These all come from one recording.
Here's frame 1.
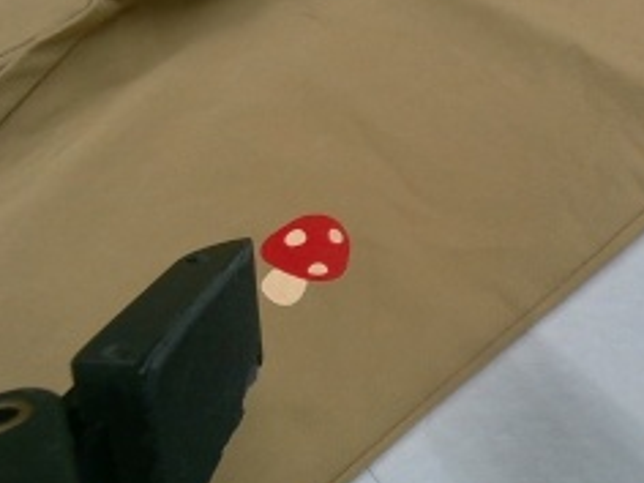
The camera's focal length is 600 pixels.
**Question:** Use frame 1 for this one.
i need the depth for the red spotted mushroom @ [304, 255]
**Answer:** around 16.0 cm

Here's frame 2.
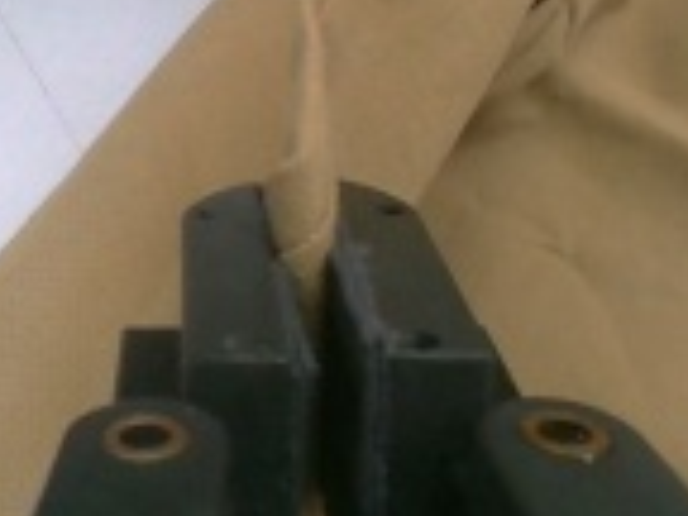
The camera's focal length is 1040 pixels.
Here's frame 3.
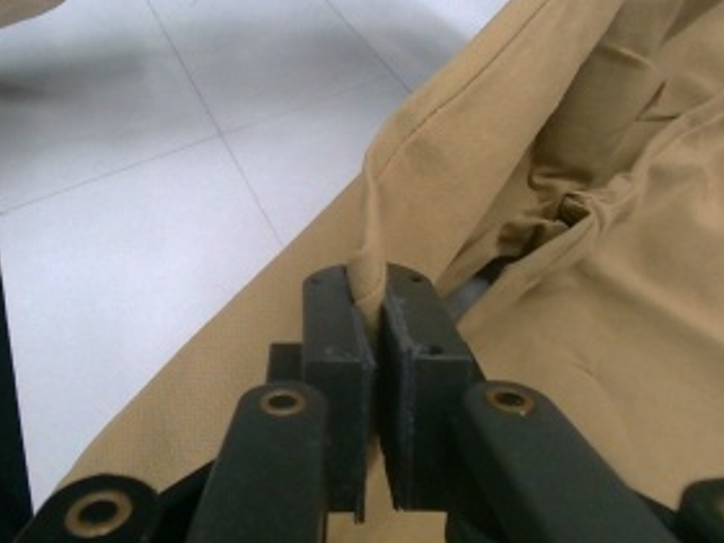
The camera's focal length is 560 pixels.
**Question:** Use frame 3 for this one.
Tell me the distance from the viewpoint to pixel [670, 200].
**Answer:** around 22.1 cm

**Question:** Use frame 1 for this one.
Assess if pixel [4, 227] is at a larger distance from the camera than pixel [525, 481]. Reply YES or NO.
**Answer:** YES

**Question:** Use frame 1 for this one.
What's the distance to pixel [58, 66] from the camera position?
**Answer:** around 20.4 cm

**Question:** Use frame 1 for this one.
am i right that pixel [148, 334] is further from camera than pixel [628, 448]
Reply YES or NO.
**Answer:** NO

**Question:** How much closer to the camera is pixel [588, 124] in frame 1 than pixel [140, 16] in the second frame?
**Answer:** 8.3 cm

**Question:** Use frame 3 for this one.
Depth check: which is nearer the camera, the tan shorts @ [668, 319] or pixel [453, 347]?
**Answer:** pixel [453, 347]

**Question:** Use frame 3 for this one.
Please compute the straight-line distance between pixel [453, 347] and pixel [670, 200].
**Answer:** around 17.9 cm

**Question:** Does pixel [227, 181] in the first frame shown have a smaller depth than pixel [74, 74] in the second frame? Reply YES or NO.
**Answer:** YES

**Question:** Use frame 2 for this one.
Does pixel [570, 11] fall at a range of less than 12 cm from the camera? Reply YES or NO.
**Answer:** NO

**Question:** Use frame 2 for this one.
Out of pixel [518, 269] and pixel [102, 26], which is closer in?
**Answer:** pixel [518, 269]

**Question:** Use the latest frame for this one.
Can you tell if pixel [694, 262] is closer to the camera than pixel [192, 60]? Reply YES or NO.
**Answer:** YES

